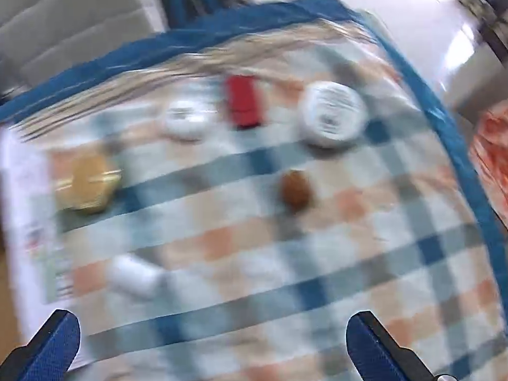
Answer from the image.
**Let's figure out how wide the brown nut at column 297, row 192 is. A rough figure will do.**
3 centimetres

**what depth is the brown nut at column 297, row 192 at
A rough figure will do.**
32 centimetres

